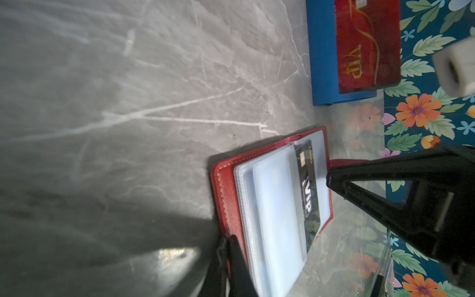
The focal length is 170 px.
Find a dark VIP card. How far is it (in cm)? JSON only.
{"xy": [304, 152], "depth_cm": 14.3}
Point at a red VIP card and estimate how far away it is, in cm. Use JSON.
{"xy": [368, 38], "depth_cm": 15.6}
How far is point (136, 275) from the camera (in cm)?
6.7
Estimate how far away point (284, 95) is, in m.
0.134
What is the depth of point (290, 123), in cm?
13.9
